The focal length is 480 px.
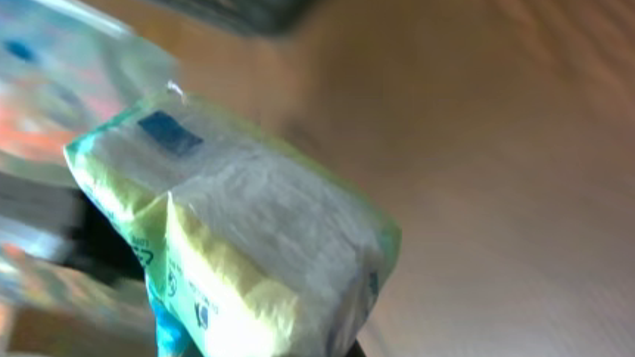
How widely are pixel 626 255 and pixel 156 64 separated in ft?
3.094

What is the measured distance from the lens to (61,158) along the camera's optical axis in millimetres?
1120

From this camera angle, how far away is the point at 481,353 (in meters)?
0.287

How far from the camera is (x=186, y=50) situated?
900mm

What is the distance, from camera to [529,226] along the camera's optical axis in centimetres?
29.0

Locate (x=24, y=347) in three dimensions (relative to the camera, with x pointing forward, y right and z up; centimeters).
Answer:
(148.3, -96.7, -56.0)

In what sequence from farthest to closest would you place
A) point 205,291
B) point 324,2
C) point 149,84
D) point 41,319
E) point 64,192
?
point 41,319, point 149,84, point 324,2, point 64,192, point 205,291

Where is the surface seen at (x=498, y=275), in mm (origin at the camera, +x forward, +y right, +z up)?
(294, 104, -56)

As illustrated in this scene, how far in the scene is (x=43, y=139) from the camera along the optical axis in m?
1.064

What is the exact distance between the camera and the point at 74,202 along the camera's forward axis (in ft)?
1.499

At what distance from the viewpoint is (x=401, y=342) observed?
32.8cm

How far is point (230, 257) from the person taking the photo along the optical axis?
0.232ft

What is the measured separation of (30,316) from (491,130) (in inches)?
67.05

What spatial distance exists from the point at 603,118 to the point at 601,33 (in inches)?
2.13

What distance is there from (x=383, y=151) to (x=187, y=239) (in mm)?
334

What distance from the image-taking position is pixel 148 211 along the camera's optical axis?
78 mm

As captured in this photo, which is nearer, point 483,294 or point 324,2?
point 483,294

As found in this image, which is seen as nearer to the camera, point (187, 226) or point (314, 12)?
point (187, 226)

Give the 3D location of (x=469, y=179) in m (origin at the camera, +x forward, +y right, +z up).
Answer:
(0.330, 0.098, 0.000)

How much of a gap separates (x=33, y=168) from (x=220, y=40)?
687mm

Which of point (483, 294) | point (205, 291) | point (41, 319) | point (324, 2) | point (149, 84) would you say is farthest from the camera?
point (41, 319)

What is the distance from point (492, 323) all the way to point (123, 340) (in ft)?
5.622

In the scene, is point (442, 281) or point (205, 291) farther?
point (442, 281)
